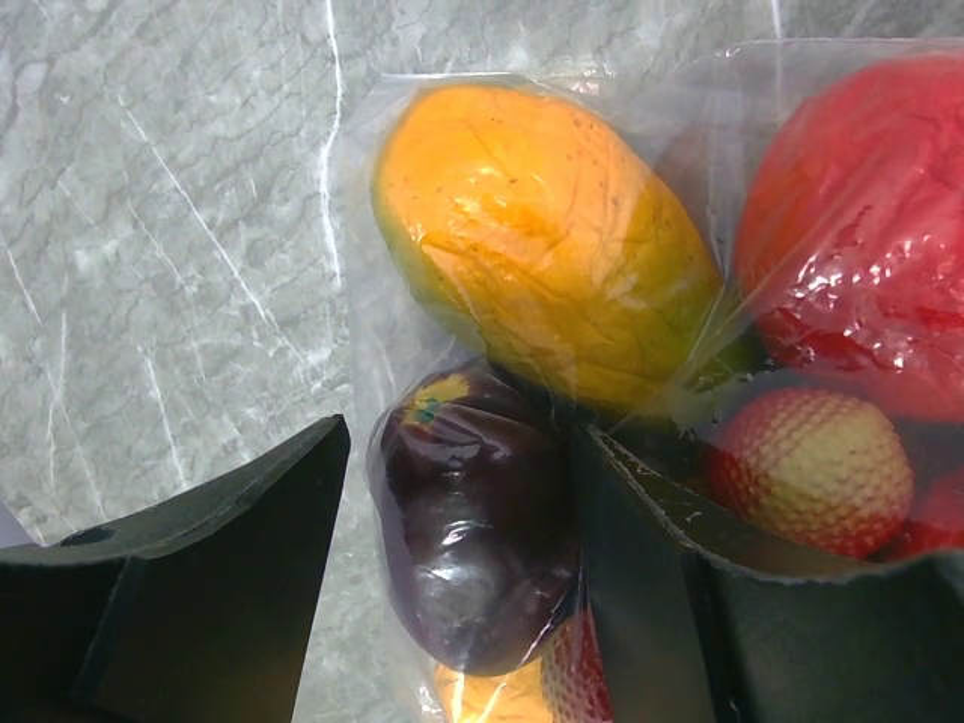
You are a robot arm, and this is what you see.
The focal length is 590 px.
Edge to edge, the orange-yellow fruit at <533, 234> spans 5.6 cm.
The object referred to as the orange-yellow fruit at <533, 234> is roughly 8.5 cm long.
